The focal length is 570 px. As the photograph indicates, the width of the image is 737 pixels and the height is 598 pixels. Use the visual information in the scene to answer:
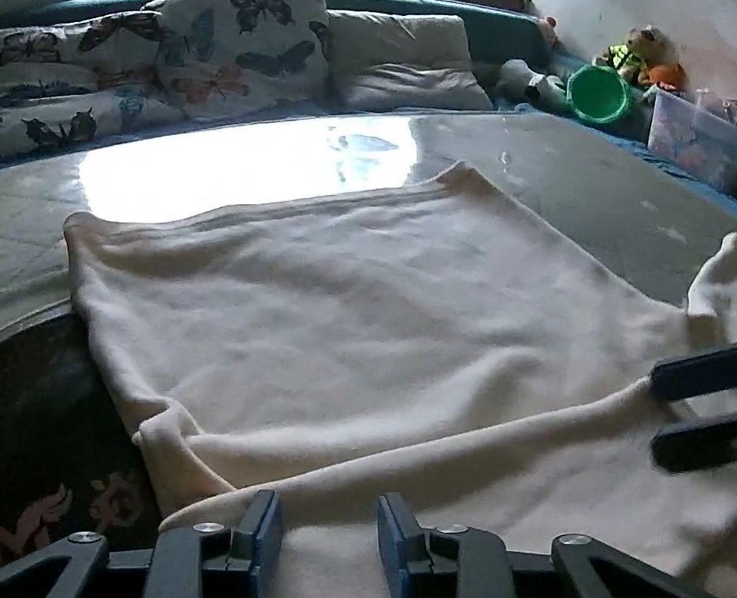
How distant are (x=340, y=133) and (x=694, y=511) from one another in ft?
1.36

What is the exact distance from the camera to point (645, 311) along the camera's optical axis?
0.29 meters

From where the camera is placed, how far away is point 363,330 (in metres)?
0.26

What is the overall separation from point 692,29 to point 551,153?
1.87 meters

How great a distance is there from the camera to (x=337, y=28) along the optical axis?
68.64 inches

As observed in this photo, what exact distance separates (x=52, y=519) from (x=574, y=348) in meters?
0.23

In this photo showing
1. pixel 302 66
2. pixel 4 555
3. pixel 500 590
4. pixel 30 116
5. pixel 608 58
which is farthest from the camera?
pixel 608 58

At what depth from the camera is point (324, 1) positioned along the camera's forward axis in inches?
66.02

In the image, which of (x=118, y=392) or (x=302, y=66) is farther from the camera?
(x=302, y=66)

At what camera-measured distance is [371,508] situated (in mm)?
170

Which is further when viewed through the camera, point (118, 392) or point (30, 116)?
point (30, 116)

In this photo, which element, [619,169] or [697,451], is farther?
[619,169]

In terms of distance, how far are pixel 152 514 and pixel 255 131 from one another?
37.7 centimetres

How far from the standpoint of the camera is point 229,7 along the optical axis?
1.52 metres

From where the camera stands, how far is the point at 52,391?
0.20 m

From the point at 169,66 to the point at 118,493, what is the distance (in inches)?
62.18

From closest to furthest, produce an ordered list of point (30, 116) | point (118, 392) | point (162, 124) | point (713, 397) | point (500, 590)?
1. point (500, 590)
2. point (118, 392)
3. point (713, 397)
4. point (30, 116)
5. point (162, 124)

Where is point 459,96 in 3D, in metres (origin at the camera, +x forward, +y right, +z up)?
(1.844, 0.316, 0.701)

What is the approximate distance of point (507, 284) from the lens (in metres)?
0.30

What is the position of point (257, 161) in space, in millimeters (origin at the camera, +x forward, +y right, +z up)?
(415, -83, 106)

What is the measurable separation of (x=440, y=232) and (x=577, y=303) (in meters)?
0.09

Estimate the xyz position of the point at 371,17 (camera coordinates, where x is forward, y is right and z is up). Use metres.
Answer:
(1.795, 0.025, 0.988)

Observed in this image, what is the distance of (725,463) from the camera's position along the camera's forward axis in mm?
159
